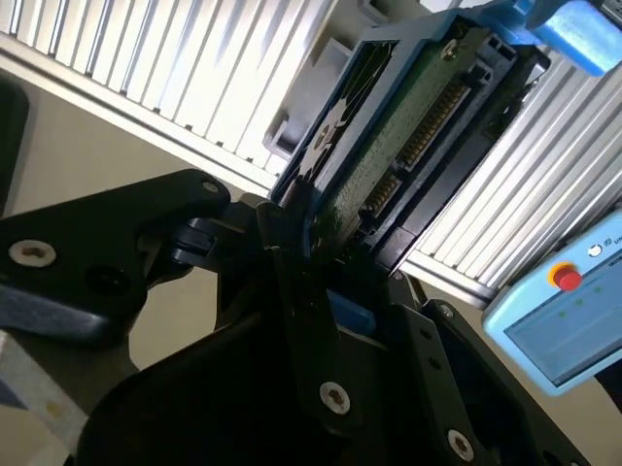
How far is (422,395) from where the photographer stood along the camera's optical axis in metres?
0.077

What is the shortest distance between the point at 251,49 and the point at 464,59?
1.224 feet

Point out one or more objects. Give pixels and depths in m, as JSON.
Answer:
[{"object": "disk", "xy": [408, 126], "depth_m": 0.112}]

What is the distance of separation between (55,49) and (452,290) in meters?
0.581

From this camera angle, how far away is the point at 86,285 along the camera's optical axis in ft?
0.219

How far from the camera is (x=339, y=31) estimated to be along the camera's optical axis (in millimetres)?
409

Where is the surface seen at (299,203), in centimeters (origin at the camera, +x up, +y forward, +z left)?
(1.0, 14.5, 0.4)

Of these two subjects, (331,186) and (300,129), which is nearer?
(331,186)

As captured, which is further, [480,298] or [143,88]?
[480,298]

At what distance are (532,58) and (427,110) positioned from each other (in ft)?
0.090

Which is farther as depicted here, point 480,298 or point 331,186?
point 480,298

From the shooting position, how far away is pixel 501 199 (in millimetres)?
492

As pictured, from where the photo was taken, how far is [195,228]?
105 mm

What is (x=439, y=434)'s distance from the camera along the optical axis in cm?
6.9

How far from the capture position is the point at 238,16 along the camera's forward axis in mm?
410

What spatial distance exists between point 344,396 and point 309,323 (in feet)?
0.057

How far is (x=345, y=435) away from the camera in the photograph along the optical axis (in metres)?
0.061

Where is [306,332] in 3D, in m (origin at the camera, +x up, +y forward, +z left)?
(-0.021, 0.078, 0.001)
